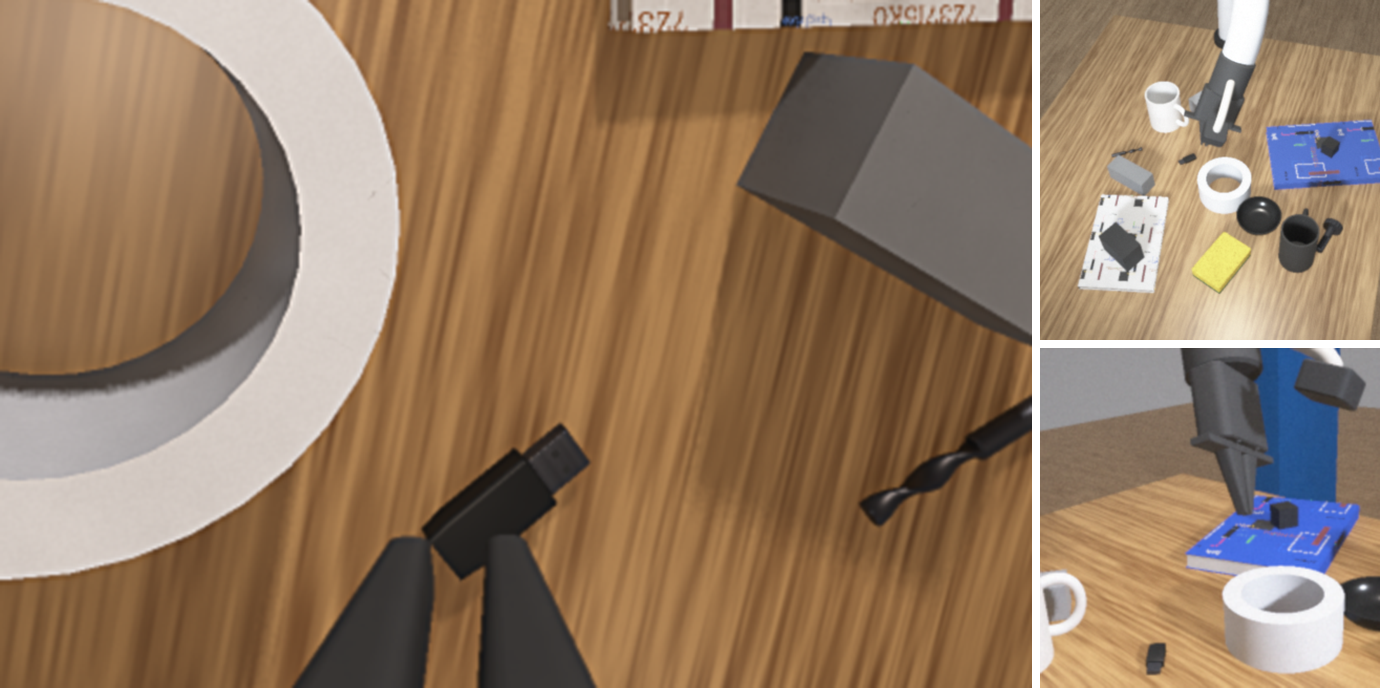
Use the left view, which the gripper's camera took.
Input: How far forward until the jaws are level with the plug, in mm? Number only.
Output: 105
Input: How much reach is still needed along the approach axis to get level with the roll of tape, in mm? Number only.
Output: 70
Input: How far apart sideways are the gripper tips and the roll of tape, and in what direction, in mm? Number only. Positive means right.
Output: -59
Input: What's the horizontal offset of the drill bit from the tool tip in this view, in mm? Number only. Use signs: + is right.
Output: 129
